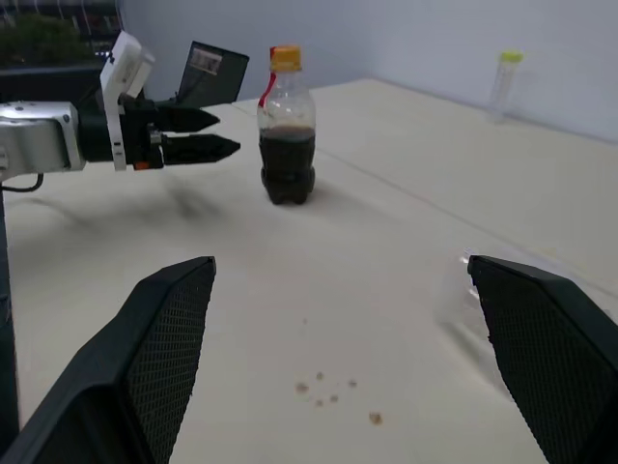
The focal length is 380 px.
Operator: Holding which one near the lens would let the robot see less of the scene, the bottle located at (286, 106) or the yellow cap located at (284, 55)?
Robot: the bottle
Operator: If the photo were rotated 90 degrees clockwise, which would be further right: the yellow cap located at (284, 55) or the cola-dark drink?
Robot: the yellow cap
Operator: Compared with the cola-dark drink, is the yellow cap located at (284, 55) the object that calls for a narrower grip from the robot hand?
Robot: yes
